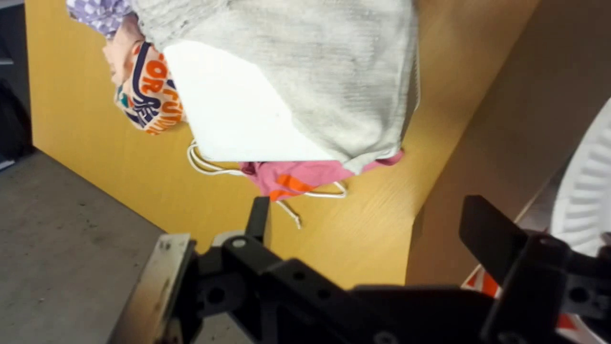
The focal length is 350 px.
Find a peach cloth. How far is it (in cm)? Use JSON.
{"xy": [153, 88], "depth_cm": 55.7}
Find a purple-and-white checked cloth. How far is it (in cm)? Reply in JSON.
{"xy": [100, 15], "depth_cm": 52.2}
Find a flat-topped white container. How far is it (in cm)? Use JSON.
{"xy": [229, 104], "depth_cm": 41.8}
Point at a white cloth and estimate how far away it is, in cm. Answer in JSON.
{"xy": [344, 71], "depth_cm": 33.5}
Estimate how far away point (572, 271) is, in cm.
11.1
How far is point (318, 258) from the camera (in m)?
0.732
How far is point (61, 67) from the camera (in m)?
0.713
